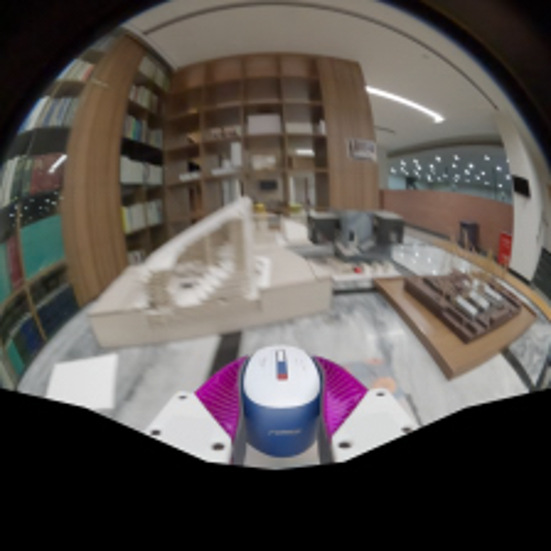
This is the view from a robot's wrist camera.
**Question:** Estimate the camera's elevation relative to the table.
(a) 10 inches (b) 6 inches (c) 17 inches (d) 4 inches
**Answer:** (a) 10 inches

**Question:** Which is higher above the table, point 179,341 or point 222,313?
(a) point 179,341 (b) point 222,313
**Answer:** (b) point 222,313

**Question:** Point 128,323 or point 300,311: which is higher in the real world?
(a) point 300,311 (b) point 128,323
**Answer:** (b) point 128,323

